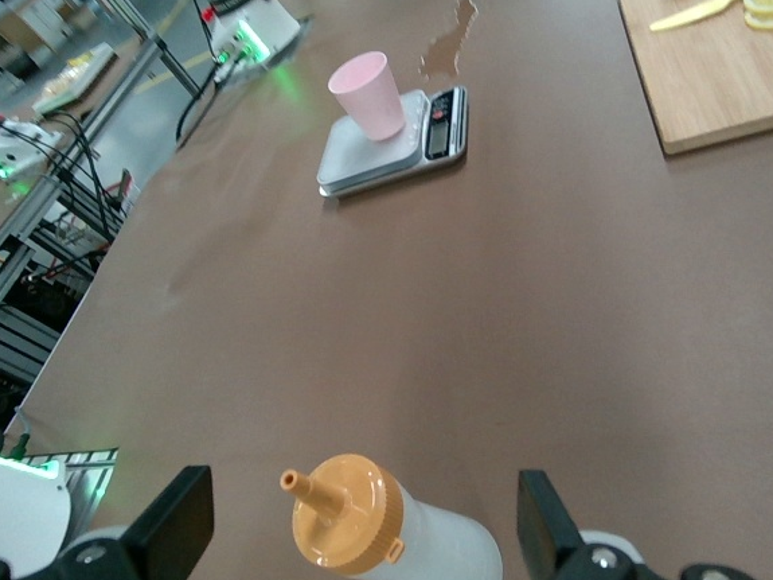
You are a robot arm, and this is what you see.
which direction should the robot hand go, and how much, to face the bottle straight on
[mm] Answer: left: 8; down: 53
How far must the jaws travel forward to reach the level of the bottle? [mm] Just the number. Answer: 61
